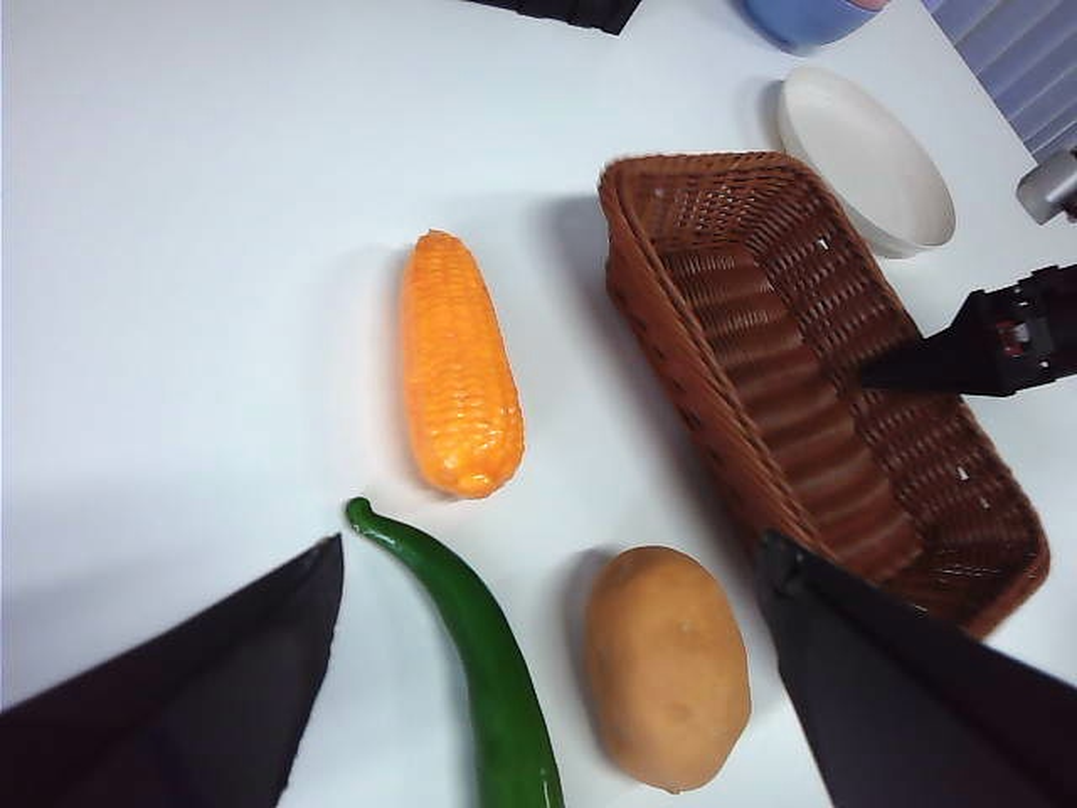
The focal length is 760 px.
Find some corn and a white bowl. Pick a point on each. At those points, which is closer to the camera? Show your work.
Corn: at (458, 362), depth ≈ 32.5 cm
White bowl: at (867, 160), depth ≈ 71.2 cm
Compare the depths: 32.5 < 71.2
Answer: corn
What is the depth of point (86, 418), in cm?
28.9
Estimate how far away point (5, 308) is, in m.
0.29
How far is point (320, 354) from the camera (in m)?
0.35
